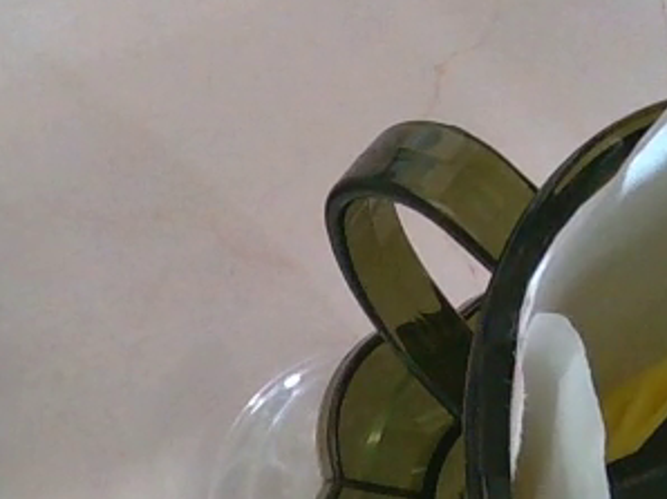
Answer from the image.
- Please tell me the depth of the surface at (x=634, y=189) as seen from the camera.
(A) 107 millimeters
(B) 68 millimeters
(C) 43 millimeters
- A
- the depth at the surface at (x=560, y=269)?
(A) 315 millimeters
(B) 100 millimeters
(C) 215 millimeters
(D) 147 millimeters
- B
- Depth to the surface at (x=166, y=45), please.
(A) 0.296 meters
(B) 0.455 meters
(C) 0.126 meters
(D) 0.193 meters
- A
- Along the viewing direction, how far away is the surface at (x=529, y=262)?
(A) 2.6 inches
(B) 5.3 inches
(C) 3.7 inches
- C
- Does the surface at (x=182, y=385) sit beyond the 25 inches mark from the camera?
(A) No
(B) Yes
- A
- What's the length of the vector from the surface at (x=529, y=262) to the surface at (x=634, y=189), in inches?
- 0.8 inches
